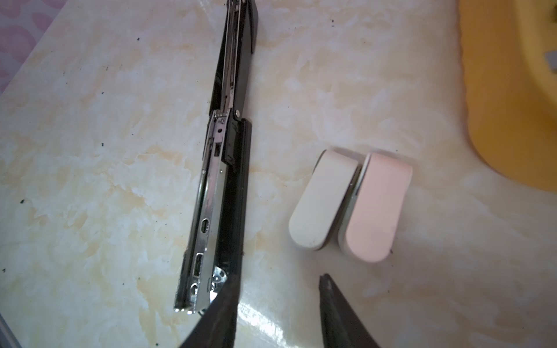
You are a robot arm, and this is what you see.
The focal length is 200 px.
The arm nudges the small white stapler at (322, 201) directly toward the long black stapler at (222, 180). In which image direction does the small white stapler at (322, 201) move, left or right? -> left
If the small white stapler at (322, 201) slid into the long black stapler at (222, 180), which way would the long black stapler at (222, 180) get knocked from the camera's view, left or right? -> left
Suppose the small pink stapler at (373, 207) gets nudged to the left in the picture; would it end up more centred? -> yes
